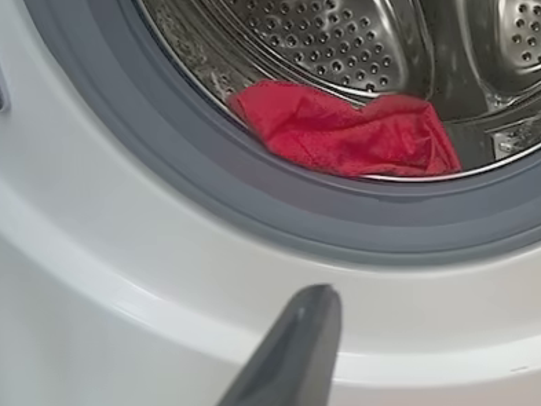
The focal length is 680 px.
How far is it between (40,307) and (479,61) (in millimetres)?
429

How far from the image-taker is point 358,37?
0.647 meters

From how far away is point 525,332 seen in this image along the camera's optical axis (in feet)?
1.268

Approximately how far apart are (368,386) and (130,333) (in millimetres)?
140

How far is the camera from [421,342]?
0.408 meters

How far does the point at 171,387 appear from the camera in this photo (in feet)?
1.451

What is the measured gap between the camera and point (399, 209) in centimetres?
38.3

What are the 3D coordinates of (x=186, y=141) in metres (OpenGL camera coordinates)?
(-0.039, 0.031, -0.363)

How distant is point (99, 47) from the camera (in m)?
0.338

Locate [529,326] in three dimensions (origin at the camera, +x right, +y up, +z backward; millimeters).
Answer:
(154, -77, -385)

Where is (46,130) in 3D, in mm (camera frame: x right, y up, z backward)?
(-104, 35, -368)

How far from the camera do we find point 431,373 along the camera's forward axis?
406 millimetres

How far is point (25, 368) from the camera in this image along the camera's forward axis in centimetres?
45.5

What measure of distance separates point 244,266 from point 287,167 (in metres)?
0.061

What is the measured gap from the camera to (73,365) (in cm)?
44.6

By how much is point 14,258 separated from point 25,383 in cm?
10.5

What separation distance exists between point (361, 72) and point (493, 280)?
0.340 meters
